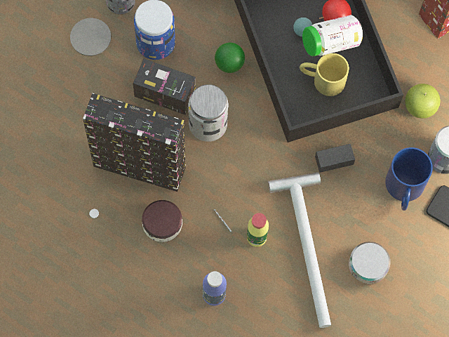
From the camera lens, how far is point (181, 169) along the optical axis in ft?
9.693

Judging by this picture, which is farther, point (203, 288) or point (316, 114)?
point (316, 114)

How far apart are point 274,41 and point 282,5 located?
3.60 inches

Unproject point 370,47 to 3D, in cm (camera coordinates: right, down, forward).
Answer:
(32.5, -27.0, 312.1)

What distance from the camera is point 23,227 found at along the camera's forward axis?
297.6 cm

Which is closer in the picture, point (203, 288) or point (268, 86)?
point (203, 288)

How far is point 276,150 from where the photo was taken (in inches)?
119.74

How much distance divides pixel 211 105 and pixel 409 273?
54.8 centimetres

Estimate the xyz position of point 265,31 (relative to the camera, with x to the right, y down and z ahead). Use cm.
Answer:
(9.2, -30.7, 312.9)

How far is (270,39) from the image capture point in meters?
3.123

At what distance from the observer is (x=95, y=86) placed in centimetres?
308.3

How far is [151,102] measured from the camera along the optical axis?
3068mm

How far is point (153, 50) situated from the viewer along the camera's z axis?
10.016ft

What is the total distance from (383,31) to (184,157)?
1.817ft

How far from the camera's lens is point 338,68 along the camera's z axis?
308.8 cm

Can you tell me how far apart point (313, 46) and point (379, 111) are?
0.210 metres

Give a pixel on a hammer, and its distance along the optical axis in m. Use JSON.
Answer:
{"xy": [306, 236], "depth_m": 2.953}
